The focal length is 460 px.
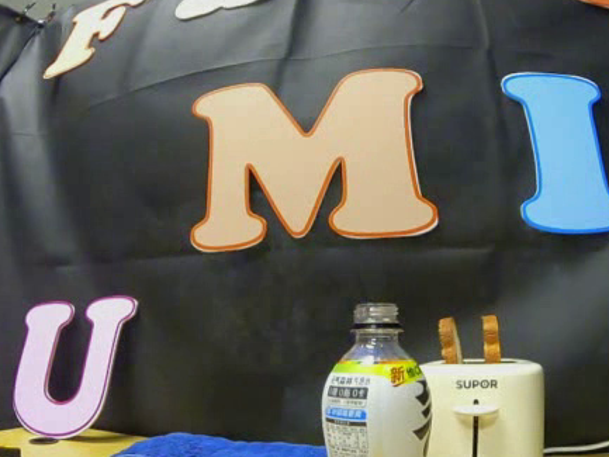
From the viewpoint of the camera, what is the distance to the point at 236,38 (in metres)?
0.81

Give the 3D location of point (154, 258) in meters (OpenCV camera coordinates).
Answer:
(-0.266, 0.048, 0.770)

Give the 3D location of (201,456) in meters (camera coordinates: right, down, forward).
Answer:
(-0.140, 0.314, 0.488)

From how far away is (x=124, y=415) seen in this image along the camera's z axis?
0.73 m

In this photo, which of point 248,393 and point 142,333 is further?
point 142,333

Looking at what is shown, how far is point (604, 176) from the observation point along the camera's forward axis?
1.859ft

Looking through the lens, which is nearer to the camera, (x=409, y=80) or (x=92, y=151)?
(x=409, y=80)

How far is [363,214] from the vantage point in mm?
647

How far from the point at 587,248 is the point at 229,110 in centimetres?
60.0

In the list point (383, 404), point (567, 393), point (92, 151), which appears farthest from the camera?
point (92, 151)

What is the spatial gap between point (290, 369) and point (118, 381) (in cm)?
35.5

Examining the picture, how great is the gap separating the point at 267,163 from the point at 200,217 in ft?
0.51

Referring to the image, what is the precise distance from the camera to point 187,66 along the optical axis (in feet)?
2.72

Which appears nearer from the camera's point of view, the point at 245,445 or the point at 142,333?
the point at 245,445

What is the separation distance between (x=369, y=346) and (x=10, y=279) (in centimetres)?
96.2

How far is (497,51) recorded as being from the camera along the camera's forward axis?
0.66m

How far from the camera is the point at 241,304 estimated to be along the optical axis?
69.1 centimetres

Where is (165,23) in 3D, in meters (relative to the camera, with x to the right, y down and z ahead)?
(-0.323, -0.554, 0.907)

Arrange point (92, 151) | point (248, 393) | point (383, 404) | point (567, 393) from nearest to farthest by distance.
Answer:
point (383, 404) → point (567, 393) → point (248, 393) → point (92, 151)

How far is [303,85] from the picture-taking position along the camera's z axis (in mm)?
727

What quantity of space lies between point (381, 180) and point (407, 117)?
0.404ft

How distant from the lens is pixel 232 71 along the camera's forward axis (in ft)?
2.58

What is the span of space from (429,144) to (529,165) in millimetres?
151
